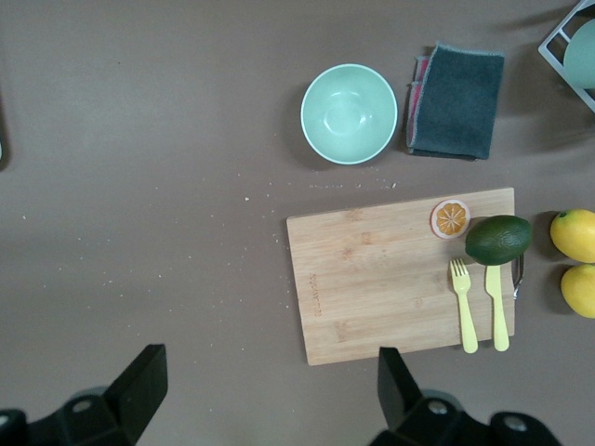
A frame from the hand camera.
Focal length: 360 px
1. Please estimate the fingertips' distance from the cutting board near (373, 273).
384 mm
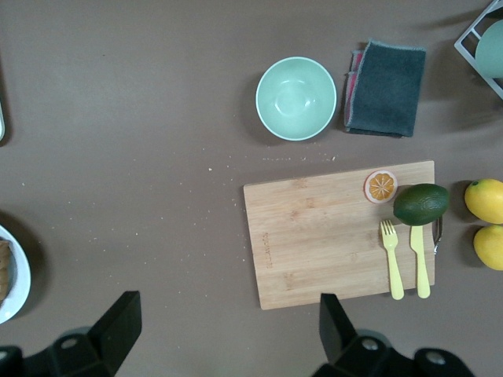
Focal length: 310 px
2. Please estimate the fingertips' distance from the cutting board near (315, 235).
389 mm
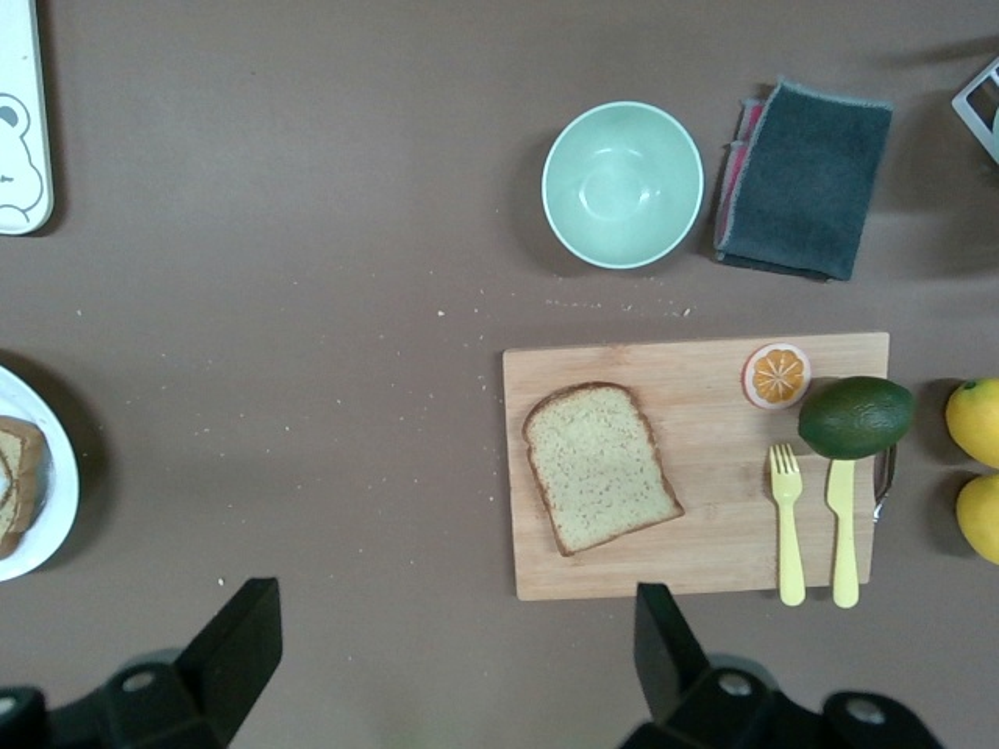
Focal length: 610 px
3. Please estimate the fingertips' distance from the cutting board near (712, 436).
412 mm
